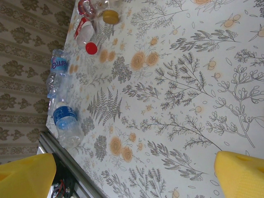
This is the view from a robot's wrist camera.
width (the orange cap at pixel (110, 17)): 4 centimeters.
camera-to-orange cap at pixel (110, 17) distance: 41 centimeters.
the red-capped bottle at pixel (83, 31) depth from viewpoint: 51 centimeters.
